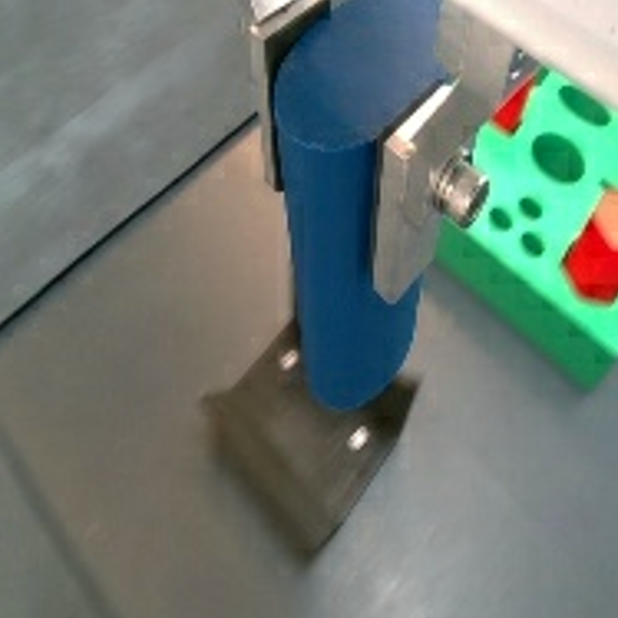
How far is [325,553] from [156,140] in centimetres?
33.0

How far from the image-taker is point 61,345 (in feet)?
1.46

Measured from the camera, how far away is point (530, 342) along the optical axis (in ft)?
1.51

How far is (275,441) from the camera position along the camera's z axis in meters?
0.41

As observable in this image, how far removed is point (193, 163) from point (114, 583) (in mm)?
303

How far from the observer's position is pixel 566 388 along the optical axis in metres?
0.44

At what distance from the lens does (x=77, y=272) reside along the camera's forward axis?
0.47 m

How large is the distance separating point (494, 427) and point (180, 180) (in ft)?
1.14

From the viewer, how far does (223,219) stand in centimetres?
50.5

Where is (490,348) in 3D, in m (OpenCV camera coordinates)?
(0.163, 0.027, 0.457)

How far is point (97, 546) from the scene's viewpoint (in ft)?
1.24

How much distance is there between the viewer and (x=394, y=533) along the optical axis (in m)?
0.39

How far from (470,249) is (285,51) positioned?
35.3 cm

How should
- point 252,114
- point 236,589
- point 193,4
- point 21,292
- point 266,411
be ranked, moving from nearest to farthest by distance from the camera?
point 236,589
point 266,411
point 21,292
point 193,4
point 252,114

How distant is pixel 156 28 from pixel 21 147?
152 mm

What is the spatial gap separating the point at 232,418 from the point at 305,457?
0.200 ft

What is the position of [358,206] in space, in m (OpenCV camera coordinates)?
(0.012, -0.019, 0.126)

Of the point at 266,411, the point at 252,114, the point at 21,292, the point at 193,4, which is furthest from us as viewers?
the point at 252,114

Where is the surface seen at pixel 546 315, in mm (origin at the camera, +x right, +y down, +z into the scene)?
(202, 4, 431)

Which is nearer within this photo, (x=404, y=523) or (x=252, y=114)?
(x=404, y=523)

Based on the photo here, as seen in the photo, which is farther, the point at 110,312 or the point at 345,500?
the point at 110,312

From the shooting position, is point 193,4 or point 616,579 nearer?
point 616,579

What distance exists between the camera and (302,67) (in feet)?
0.43
